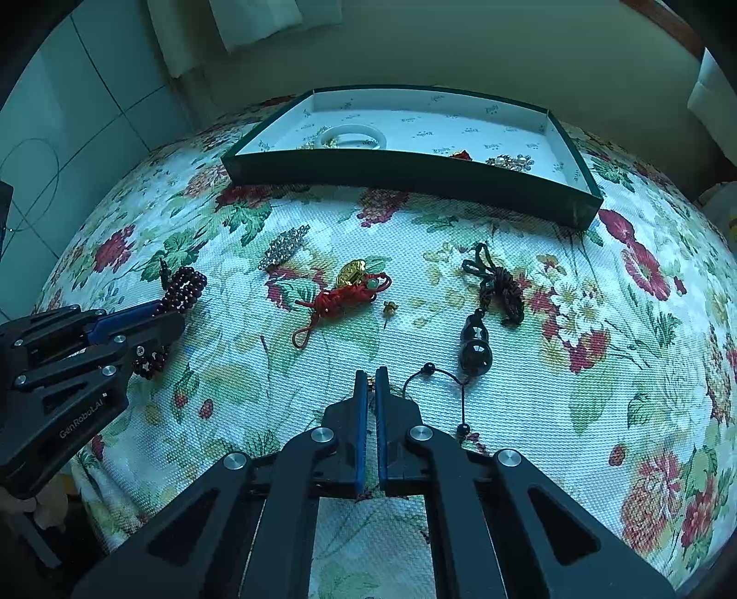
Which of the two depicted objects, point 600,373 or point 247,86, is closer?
point 600,373

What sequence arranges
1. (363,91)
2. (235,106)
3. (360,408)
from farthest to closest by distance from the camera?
1. (235,106)
2. (363,91)
3. (360,408)

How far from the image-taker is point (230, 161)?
215 millimetres

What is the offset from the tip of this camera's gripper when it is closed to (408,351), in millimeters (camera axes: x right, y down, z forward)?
(17, -15, 11)

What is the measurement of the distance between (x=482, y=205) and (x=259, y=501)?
21.9 cm

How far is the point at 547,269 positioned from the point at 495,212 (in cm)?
5.9

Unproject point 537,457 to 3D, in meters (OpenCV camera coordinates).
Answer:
(0.079, 0.071, 0.103)

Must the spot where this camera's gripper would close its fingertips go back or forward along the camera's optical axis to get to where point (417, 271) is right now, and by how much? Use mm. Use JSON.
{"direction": "forward", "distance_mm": 36}

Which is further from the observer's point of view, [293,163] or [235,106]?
[235,106]

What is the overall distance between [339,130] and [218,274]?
0.190 meters

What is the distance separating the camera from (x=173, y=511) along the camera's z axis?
0.134 ft

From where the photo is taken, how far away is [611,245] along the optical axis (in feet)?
0.540

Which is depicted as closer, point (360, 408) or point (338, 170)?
point (360, 408)

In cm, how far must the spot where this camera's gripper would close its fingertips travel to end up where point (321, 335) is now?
4.1

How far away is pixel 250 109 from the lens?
464 mm

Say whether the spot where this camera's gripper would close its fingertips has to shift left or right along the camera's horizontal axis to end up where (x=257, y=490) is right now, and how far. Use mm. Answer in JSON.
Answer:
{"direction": "left", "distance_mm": 32}

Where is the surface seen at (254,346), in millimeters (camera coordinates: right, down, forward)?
(-66, 22, 149)

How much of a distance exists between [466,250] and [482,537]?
0.159 metres

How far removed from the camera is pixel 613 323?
133mm

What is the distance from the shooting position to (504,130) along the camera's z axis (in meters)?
0.266

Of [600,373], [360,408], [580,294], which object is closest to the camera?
[360,408]

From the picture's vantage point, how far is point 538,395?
119mm

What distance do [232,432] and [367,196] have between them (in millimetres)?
187

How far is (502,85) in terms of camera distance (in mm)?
391

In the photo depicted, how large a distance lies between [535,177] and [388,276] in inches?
4.90

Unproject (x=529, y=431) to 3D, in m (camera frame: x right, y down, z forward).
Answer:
(0.076, 0.059, 0.111)

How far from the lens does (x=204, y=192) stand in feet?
0.818
